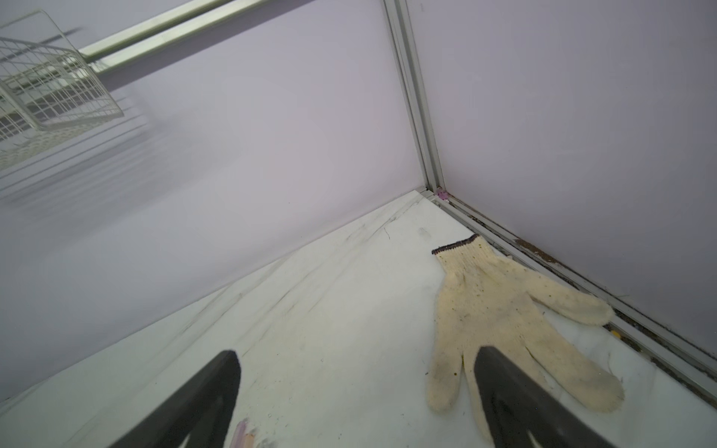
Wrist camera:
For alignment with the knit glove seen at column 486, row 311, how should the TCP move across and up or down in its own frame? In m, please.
Right: 0.143 m / down: 0.119 m.

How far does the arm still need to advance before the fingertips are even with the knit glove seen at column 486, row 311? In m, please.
0.141 m.

